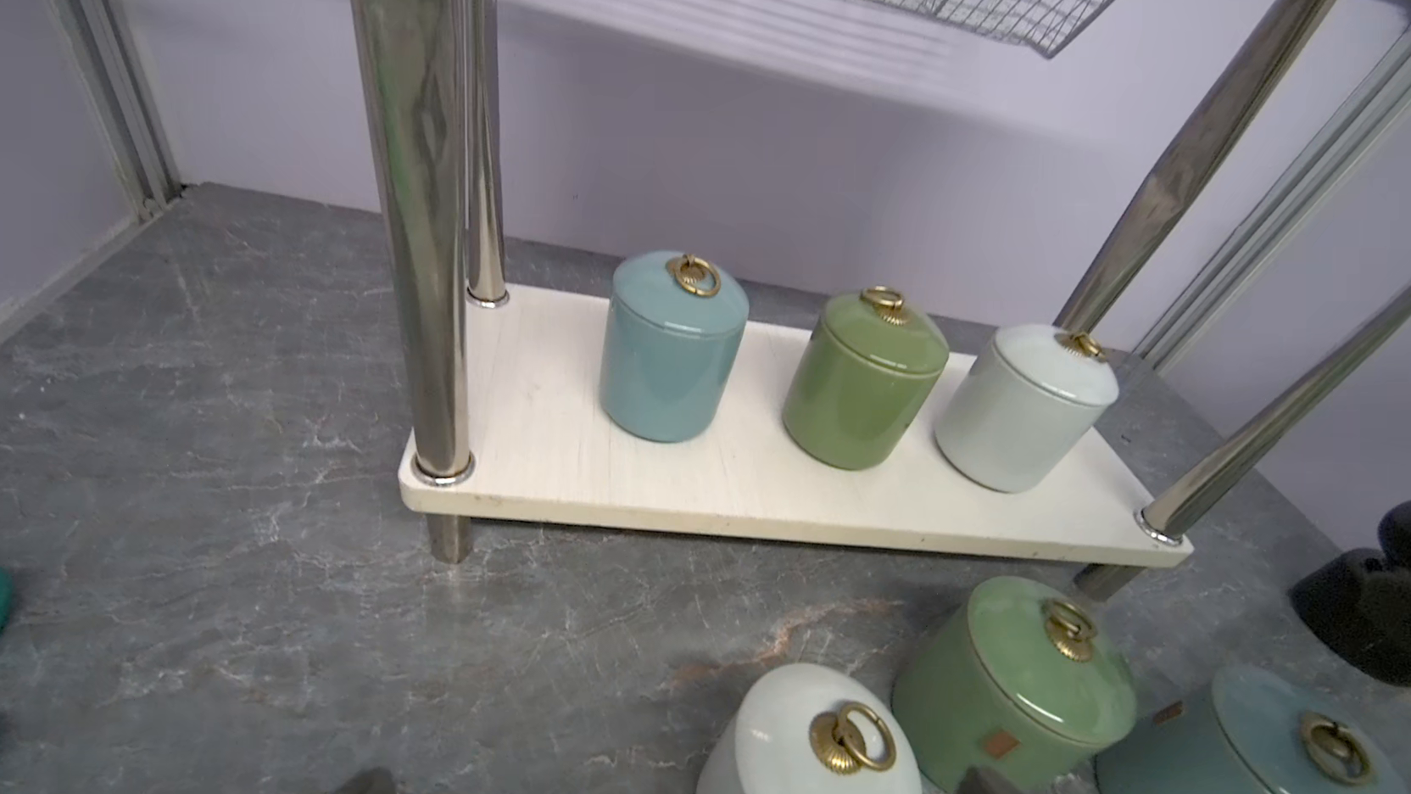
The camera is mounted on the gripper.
Q1. A vertical line sweeps across the photo from right to left. Which does it reach last, the pale blue canister located at (680, 309) or the glossy green ceramic canister located at (1013, 694)?
A) the pale blue canister
B) the glossy green ceramic canister
A1. A)

Q2. Suppose the glossy green ceramic canister located at (1013, 694) is centered in the frame; which way should the camera turn to center the pale blue canister located at (680, 309) instead, right or left?
A) left
B) right
A2. A)

